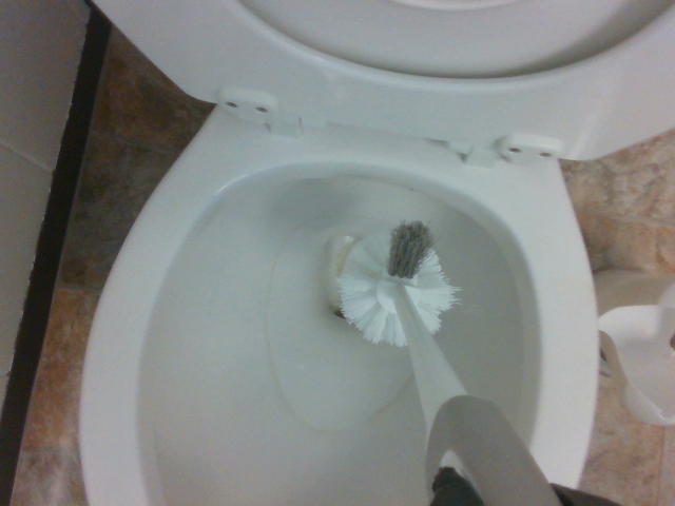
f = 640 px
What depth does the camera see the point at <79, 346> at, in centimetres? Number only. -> 76.6
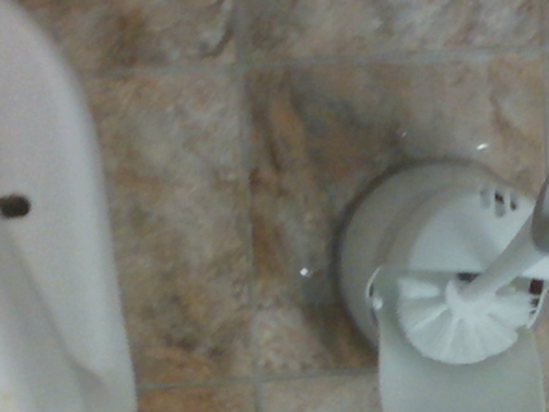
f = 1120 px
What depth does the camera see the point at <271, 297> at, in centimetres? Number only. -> 74.4
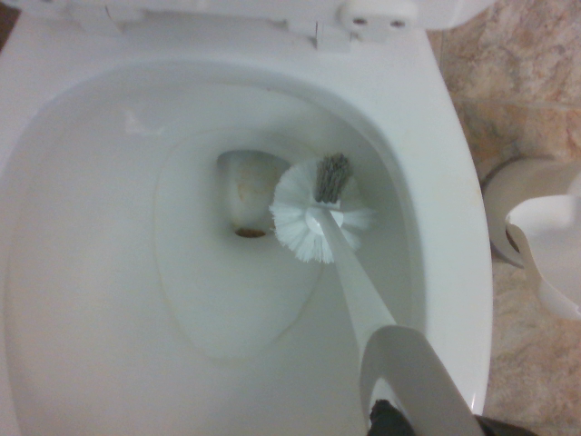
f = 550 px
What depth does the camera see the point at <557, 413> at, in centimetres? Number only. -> 69.2
